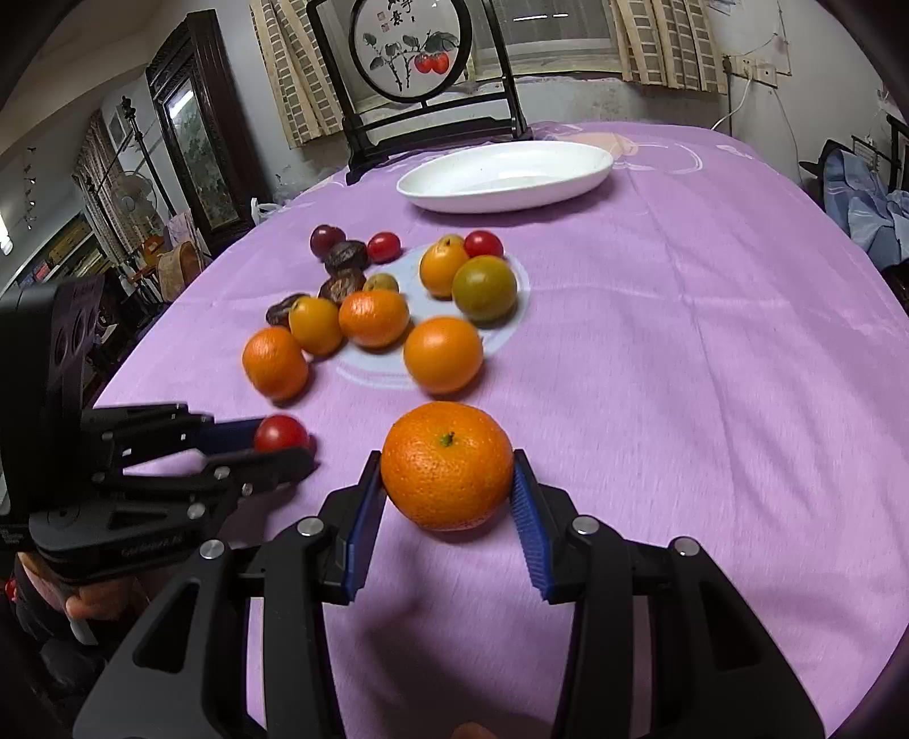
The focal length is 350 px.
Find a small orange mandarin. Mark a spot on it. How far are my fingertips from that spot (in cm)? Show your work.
Where the fingertips would meet: at (453, 468), depth ≈ 12.9 cm
Small orange mandarin: at (447, 461), depth ≈ 9.8 cm
Forward = object depth - fingertip depth = 9.8 - 12.9 = -3.1 cm
Right of the fingertips ≈ -0.2 cm
Down from the fingertips ≈ -1.1 cm
Straight-line distance = √(forward² + right² + down²) = √((-3.1)² + (-0.2)² + (-1.1)²) = 3.3 cm
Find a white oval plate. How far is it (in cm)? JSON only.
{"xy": [506, 171], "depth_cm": 40.1}
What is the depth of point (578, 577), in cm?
6.1
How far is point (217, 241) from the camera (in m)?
1.536
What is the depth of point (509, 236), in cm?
27.5
